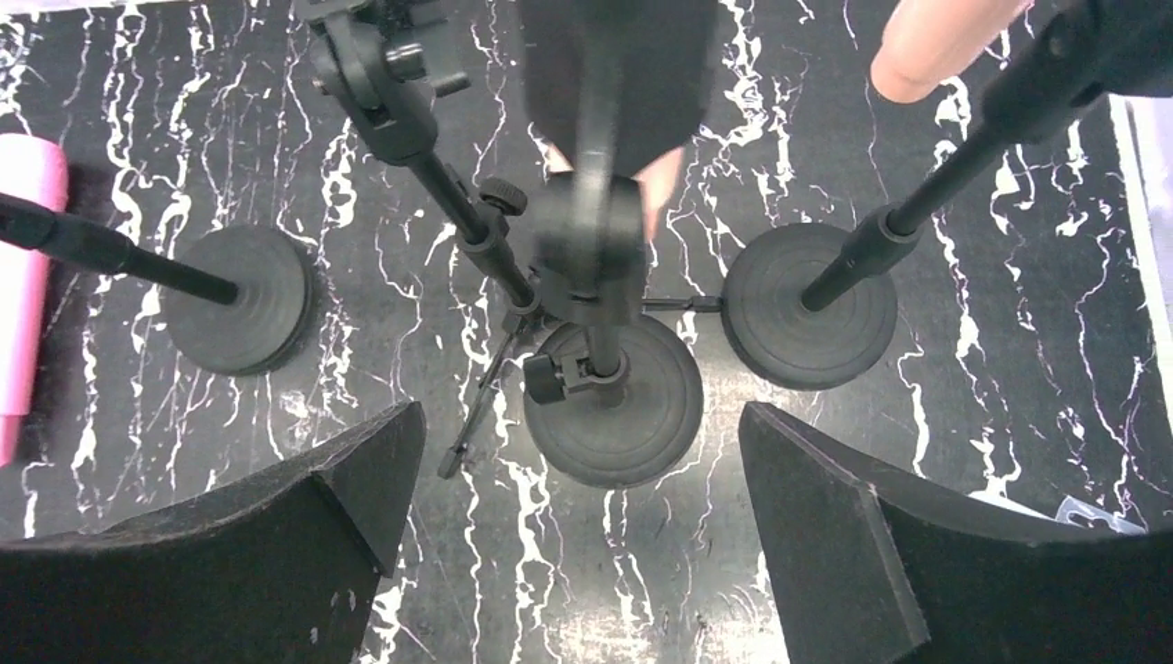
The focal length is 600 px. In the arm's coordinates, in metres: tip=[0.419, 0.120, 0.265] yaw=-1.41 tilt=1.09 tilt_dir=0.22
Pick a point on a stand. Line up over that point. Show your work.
Stand: at (238, 296)
Where the gripper would land: (623, 449)
Error right in the picture ≈ -0.263 m
Error up in the picture ≈ 0.104 m
Picture right, in the arm's axes = (cos(yaw), sin(yaw)) = (cos(-1.41), sin(-1.41)) = (0.160, -0.987)
Picture up, in the arm's axes = (-sin(yaw), cos(yaw)) = (0.987, 0.160)
Move = error right · picture right + error up · picture up = -0.263 · (0.160, -0.987) + 0.104 · (0.987, 0.160) = (0.061, 0.276) m
Goal = tip + move = (0.419, 0.120) + (0.061, 0.276) = (0.480, 0.396) m
Length of the move = √(0.061² + 0.276²) = 0.283 m
Lined up to begin with (within 0.02 m)? 0.283 ≥ 0.02, so no
